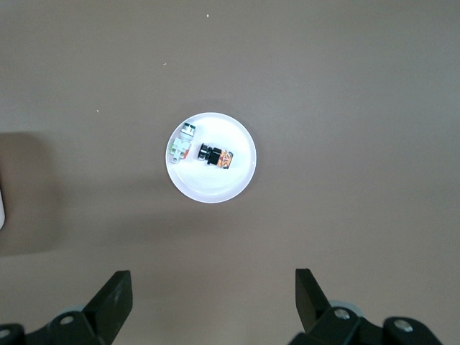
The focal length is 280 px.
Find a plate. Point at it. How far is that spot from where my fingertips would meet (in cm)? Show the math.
Where the fingertips would meet: at (213, 274), depth ≈ 16.4 cm
Plate: at (205, 182), depth ≈ 58.6 cm
Forward = object depth - fingertip depth = 58.6 - 16.4 = 42.2 cm
Right of the fingertips ≈ -4.5 cm
Down from the fingertips ≈ -4.0 cm
Total distance = √(forward² + right² + down²) = √(42.2² + (-4.5)² + (-4.0)²) = 42.6 cm
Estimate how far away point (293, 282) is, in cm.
61.8
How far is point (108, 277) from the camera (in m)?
0.603
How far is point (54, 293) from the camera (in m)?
0.603
